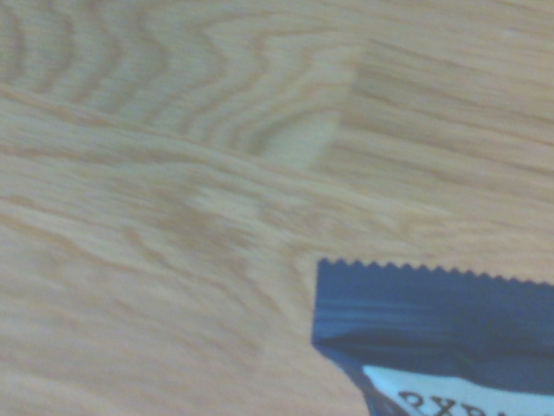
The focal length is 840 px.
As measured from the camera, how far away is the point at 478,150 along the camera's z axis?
0.962ft

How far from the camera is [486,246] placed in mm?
295

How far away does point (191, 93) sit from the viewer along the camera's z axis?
0.287 meters

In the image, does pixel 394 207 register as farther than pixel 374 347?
Yes

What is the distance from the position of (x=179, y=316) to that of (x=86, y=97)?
8.1 centimetres

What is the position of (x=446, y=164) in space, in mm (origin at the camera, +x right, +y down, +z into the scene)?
(59, -15, 293)

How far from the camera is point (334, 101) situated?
290 mm

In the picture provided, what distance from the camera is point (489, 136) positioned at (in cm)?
29.3

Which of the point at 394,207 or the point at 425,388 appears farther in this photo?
the point at 394,207

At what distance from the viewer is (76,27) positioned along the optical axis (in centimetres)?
28.3

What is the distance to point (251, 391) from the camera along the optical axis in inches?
11.56

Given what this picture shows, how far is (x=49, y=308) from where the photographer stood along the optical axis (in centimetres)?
28.9

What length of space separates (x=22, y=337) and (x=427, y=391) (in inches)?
7.77

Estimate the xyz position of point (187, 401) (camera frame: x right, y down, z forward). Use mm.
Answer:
(-30, 66, 293)

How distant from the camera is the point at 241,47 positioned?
287 millimetres

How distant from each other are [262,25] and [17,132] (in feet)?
0.299

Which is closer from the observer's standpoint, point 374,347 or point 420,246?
point 374,347

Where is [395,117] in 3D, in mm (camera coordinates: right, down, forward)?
(41, -32, 291)

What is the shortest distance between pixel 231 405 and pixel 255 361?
0.055ft

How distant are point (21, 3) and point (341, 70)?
0.111 meters

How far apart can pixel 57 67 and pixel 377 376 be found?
19.6 cm
